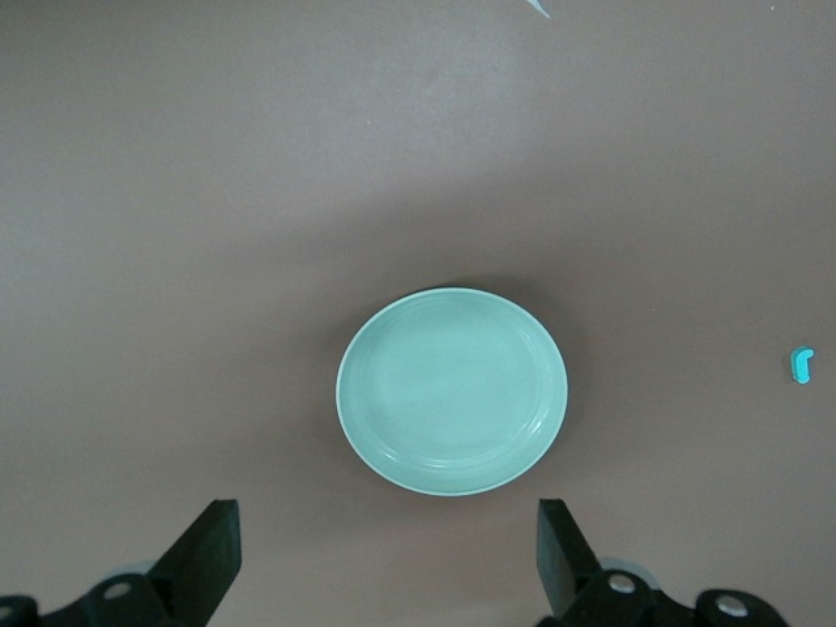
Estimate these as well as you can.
> Tell me the sideways offset of the green plate at (x=453, y=391) relative to the end effector. Give it in cm.
Looks like 3.8 cm to the right.
> How far ahead along the tool axis is the green plate at (x=453, y=391) from the TCP in cm?
The green plate at (x=453, y=391) is 28.7 cm ahead.
